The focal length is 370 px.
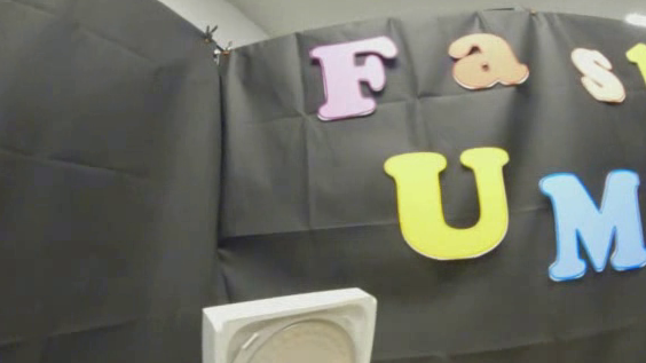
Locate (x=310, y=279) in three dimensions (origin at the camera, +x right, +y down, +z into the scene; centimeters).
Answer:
(-3.0, 30.7, 97.2)

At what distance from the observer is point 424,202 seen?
95.9 centimetres

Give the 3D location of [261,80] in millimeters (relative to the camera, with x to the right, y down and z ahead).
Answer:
(-218, -435, 1314)

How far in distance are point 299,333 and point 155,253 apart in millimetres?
610

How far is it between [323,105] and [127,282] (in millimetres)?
841

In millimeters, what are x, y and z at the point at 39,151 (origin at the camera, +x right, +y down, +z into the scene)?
(-579, -97, 593)

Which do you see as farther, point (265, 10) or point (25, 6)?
point (265, 10)

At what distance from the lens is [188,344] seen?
0.842 m

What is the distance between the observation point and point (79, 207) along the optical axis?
2.191 ft

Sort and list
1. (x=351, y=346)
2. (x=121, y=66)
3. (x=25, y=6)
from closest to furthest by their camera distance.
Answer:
(x=351, y=346) < (x=25, y=6) < (x=121, y=66)

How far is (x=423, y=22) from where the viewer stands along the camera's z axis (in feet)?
3.992

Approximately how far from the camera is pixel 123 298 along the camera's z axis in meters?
0.710

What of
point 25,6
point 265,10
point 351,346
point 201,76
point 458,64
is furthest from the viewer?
point 265,10

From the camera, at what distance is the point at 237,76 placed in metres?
1.371

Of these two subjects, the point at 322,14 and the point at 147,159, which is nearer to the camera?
the point at 147,159

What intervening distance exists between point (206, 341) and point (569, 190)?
0.999 metres

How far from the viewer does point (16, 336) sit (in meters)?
0.431

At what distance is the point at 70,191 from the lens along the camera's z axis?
0.656 meters

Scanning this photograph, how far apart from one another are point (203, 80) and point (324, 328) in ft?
3.749

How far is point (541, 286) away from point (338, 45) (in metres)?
1.106

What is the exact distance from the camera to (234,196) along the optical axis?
3.781 feet

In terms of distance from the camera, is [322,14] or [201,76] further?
[322,14]

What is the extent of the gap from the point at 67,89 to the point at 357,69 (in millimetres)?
893
